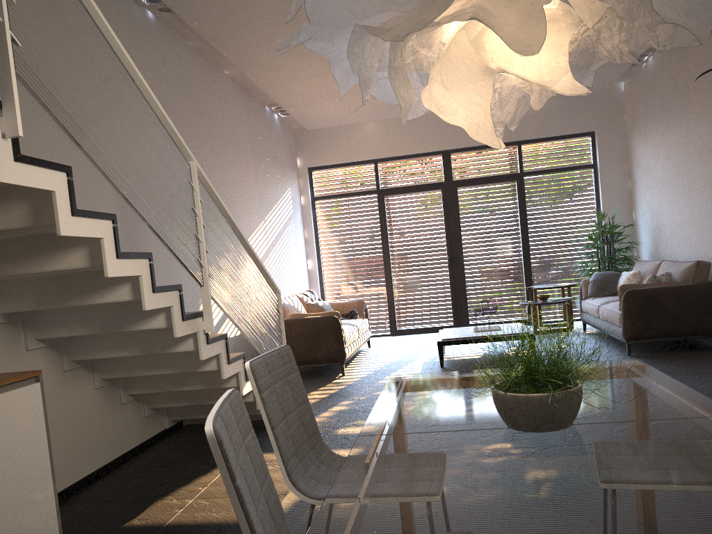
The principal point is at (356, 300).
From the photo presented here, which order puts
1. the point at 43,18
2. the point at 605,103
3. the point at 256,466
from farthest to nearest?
the point at 605,103 → the point at 43,18 → the point at 256,466

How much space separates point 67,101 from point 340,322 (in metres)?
4.64

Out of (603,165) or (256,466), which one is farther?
(603,165)

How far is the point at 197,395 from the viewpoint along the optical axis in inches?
180

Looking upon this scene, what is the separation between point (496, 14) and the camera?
52.9 inches

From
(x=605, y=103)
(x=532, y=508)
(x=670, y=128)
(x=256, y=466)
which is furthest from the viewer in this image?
(x=605, y=103)

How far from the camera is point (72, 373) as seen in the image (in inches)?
150

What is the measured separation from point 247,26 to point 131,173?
3.26m

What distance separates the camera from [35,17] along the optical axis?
7.38 ft

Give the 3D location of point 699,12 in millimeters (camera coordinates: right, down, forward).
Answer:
(851, -715, 1524)

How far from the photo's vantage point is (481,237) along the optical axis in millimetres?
9932

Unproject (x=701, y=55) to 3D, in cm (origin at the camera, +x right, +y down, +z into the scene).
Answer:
(364, -258, 648)

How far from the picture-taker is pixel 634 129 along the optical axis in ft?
29.4

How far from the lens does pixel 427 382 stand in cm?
239

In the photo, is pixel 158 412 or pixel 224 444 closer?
pixel 224 444

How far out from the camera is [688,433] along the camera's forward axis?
1.47 m

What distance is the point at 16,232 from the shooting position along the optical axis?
2565mm

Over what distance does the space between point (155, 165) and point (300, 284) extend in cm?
656

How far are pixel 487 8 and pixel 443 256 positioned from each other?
876 cm

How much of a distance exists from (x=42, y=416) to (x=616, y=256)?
308 inches

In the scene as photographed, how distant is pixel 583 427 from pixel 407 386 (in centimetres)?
86

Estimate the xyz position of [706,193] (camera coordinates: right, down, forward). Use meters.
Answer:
(3.80, -1.16, 6.68)

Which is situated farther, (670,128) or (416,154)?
(416,154)
